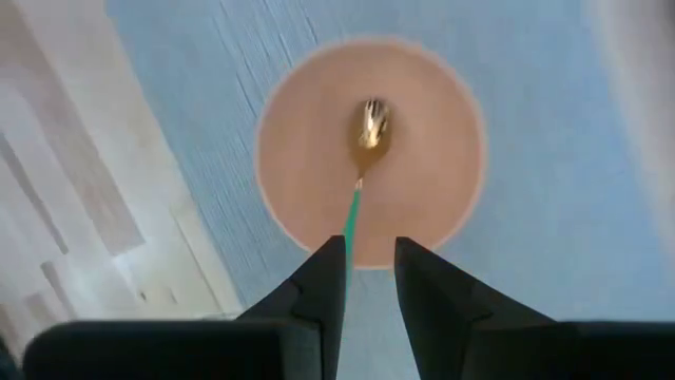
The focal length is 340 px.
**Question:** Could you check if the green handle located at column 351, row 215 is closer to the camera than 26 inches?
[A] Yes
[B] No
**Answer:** A

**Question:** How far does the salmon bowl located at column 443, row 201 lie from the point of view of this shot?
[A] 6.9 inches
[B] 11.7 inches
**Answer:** B

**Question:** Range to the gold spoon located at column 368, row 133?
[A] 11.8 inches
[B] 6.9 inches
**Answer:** A

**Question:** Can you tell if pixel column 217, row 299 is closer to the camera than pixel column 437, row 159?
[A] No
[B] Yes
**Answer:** A

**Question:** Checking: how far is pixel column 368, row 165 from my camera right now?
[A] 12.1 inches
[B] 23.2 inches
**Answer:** A

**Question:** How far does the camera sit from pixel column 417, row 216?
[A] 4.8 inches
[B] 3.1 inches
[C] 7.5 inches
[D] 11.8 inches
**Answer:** D

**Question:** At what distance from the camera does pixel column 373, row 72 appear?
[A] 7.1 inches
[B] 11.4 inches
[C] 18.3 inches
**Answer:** B

